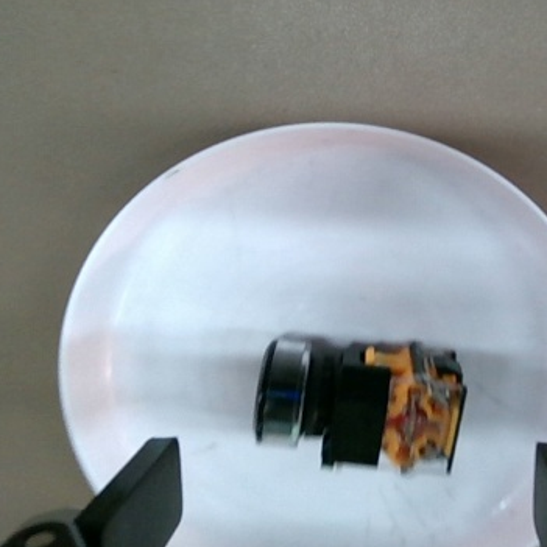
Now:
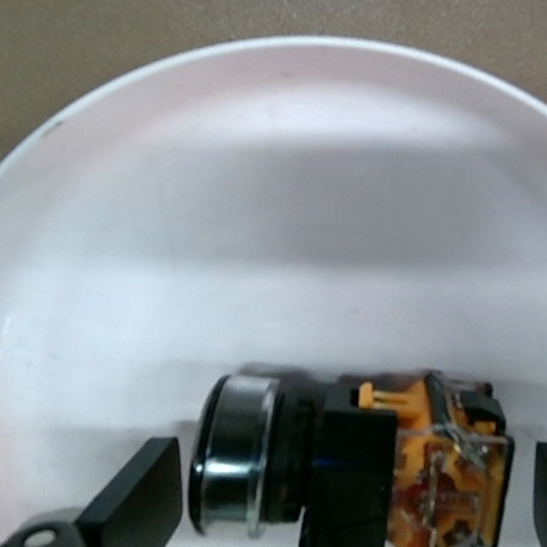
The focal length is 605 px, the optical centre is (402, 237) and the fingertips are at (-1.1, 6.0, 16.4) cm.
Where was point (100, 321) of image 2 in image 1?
[186, 298]
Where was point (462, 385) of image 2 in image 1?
[435, 352]
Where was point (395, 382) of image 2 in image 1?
[389, 347]
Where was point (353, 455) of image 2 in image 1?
[361, 395]
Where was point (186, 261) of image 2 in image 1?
[247, 259]
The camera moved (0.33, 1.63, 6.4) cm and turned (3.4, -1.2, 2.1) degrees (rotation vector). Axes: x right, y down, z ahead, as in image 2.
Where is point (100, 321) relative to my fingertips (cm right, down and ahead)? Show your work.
Match in image 1: (186, 298)
Lens distortion: small
Corrected for the turn = (186, 298) rotated by (-3.4, 1.2, -2.1) degrees = (202, 342)
Parallax in x = 202 - 100 = 102 px
Pixels from centre = 202 - 402 = -200 px
Depth = (focal length · move right - pixels from centre · move ahead) / parallax = (605 · 0.33 - (-200) · 6.4) / 102 = (199.65 - (-1280)) / 102 = 1479.65 / 102 = 14.5 cm
Right of the camera = (x - centre x) · depth / focal length = (100 - 402) · 14.5 / 605 = -7.2 cm
Down from the camera = (y - centre y) · depth / focal length = (321 - 237) · 14.5 / 605 = 2.0 cm
From the fingertips = (right, down, depth) - fingertips = (-7.2, 2.0, 14.5) - (-1.1, 6.0, 16.4) = (-6.1, -4.0, -1.9) cm
Would closing now pinch that exact spot? no
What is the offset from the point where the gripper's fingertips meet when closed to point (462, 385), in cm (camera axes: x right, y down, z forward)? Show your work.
Match in image 1: (435, 352)
Lens distortion: small
Corrected for the turn = (435, 352) rotated by (-3.4, 1.2, -2.1) degrees = (453, 388)
Parallax in x = 453 - 462 = -9 px, too small to triangulate
Depth by eye ≈ 14.9 cm
Right of the camera = (x - centre x) · depth / focal length = (462 - 402) · 14.9 / 605 = 1.5 cm
Down from the camera = (y - centre y) · depth / focal length = (385 - 237) · 14.9 / 605 = 3.6 cm
From the fingertips = (right, down, depth) - fingertips = (1.5, 3.6, 14.9) - (-1.1, 6.0, 16.4) = (2.6, -2.4, -1.5) cm
Would closing now pinch that exact spot? no
